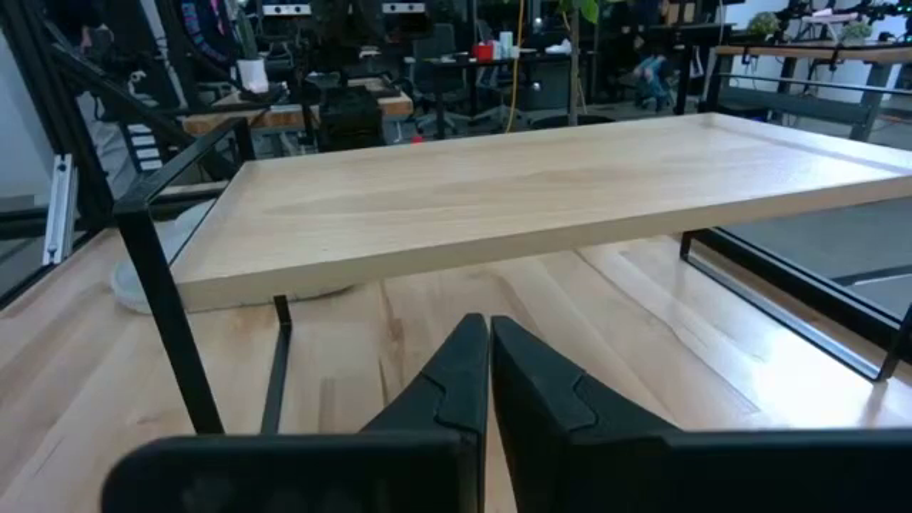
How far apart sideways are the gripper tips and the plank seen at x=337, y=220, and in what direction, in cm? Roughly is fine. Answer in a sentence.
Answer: Laterally, the plank seen at x=337, y=220 lies away from the gripper tips by 7 cm left.
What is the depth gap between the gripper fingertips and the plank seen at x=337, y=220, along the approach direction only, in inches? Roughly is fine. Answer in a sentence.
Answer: The forward distance from the fingertips along the gripper's axis to the plank seen at x=337, y=220 is 5 in.
